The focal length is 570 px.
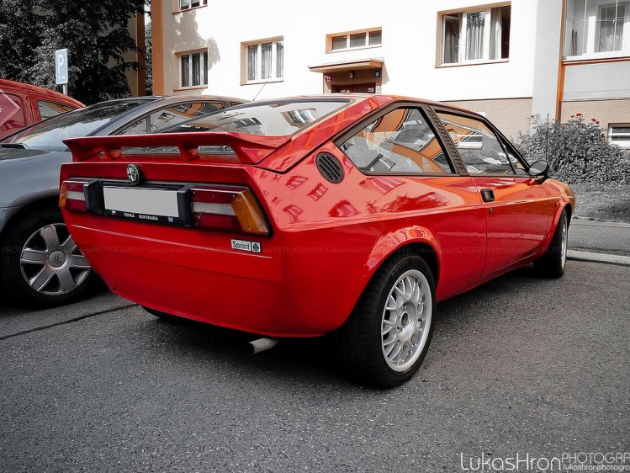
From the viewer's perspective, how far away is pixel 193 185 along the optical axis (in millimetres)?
2423

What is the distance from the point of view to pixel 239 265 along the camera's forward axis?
7.70 ft

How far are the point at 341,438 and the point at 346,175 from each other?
43.4 inches

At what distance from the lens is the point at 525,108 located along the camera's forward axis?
1328 centimetres

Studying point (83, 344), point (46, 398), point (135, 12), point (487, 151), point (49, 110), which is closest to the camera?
point (46, 398)

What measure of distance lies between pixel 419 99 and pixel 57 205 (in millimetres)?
2597

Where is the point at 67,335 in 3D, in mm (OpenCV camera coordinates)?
(-1503, 601, 3471)

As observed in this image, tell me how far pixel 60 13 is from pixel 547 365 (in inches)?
814

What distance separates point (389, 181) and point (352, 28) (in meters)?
14.1

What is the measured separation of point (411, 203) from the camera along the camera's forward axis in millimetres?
2814

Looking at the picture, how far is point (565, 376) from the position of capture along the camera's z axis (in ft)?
9.41

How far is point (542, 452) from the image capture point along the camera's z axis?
7.10ft

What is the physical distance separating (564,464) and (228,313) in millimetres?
1459

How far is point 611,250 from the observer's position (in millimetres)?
6054

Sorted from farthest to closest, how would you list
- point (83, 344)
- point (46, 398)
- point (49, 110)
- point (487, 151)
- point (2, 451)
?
point (49, 110)
point (487, 151)
point (83, 344)
point (46, 398)
point (2, 451)

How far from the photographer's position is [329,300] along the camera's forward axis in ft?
7.88

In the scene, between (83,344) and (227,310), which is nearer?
(227,310)

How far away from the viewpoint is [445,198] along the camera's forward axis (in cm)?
309

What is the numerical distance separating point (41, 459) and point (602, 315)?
3484 mm

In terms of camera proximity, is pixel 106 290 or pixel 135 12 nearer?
pixel 106 290

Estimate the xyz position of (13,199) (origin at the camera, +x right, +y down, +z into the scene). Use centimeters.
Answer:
(-199, -24, 376)

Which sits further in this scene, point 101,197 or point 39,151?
point 39,151

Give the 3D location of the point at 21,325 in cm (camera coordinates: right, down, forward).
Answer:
(-189, 57, 368)
